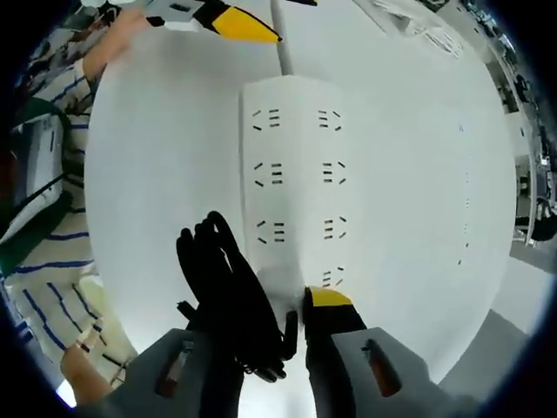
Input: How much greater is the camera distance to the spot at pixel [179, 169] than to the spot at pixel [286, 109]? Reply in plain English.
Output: I'd say 3.1 centimeters.
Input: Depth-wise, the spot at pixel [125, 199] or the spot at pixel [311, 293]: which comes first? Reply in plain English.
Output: The spot at pixel [311, 293] is the nearer one.
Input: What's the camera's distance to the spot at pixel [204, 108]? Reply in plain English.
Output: Maybe 15.5 centimeters.
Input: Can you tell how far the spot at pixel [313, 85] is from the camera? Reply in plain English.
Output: Approximately 12.9 centimeters.
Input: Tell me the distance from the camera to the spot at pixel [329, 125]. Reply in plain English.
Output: 13.4 centimeters.
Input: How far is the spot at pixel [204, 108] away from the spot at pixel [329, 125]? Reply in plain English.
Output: It's about 12.2 centimeters.
